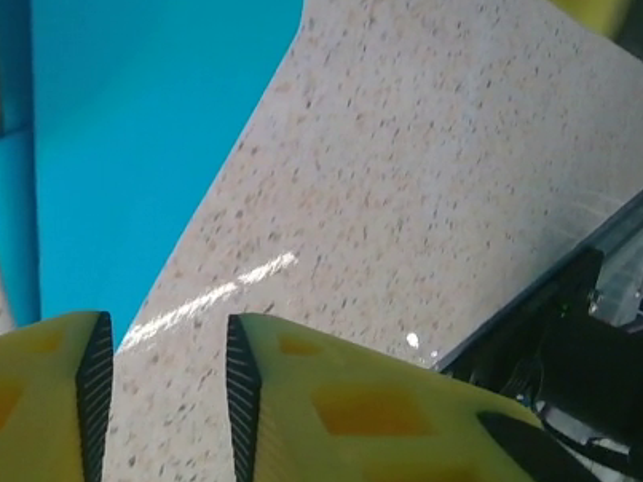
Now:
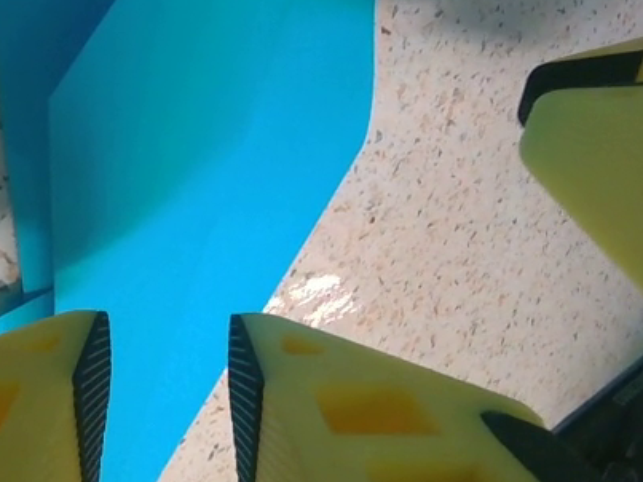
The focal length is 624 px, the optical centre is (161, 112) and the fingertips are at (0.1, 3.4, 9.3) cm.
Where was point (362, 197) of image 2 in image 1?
[299, 80]
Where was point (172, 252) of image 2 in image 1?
[134, 108]
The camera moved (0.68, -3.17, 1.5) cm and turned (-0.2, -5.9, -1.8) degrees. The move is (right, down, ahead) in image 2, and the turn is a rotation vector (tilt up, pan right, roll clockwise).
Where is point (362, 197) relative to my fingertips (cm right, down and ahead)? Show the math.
Match in image 1: (299, 80)
Lens distortion: small
Without the rotation = (299, 80) rotated by (0.2, 5.9, 1.8) degrees = (369, 82)
Parallax in y = 82 − 197 = -115 px
Pixels from centre = 82 − 112 = -30 px
Depth = (focal length × move down − pixels from centre × move ahead) ÷ parallax = (624 × (-3.17) − (-30) × 1.5) ÷ (-115) = (-1978.08 − (-45)) ÷ (-115) = -1933.08 ÷ (-115) = 16.8 cm
Right of the camera = (x − centre x) × depth ÷ focal length = (362 − 161) × 16.8 ÷ 624 = 5.4 cm
Down from the camera = (y − centre y) × depth ÷ focal length = (197 − 112) × 16.8 ÷ 624 = 2.3 cm
Offset = (right, down, depth) − fingertips = (5.4, 2.3, 16.8) − (0.1, 3.4, 9.3) = (5.3, -1.1, 7.5) cm
Would the fingertips close on that exact spot? no
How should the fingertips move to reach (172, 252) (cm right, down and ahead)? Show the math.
Match in image 1: (134, 108)
Lens distortion: small
Without the rotation = (134, 108) rotated by (0.2, 5.9, 1.8) degrees = (198, 106)
Parallax in y = 106 − 252 = -146 px
Pixels from centre = 106 − 112 = -6 px
Depth = (focal length × move down − pixels from centre × move ahead) ÷ parallax = (624 × (-3.17) − (-6) × 1.5) ÷ (-146) = (-1978.08 − (-9)) ÷ (-146) = -1969.08 ÷ (-146) = 13.5 cm
Right of the camera = (x − centre x) × depth ÷ focal length = (172 − 161) × 13.5 ÷ 624 = 0.2 cm
Down from the camera = (y − centre y) × depth ÷ focal length = (252 − 112) × 13.5 ÷ 624 = 3.0 cm
Offset = (right, down, depth) − fingertips = (0.2, 3.0, 13.5) − (0.1, 3.4, 9.3) = (0.1, -0.4, 4.2) cm
Would the fingertips close on that exact spot? no
